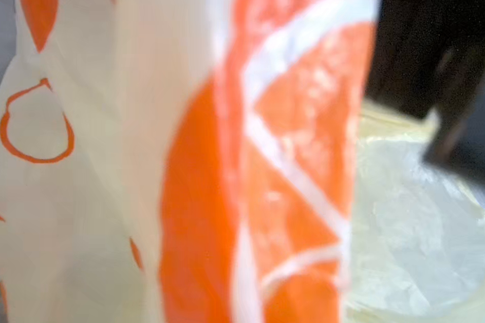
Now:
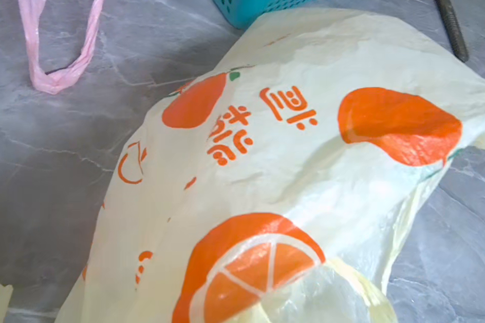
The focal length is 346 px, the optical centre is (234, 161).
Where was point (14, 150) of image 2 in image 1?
out of view
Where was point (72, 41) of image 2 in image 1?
out of view
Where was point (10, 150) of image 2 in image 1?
out of view
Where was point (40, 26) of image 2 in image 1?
out of view
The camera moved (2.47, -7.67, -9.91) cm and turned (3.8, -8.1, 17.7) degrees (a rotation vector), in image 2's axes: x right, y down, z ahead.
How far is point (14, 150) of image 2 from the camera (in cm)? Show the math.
Match in image 1: out of view, so can't triangulate
Depth by eye: about 26.8 cm
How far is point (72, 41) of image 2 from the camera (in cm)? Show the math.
Match in image 1: out of view, so can't triangulate
Depth by eye: about 31.5 cm
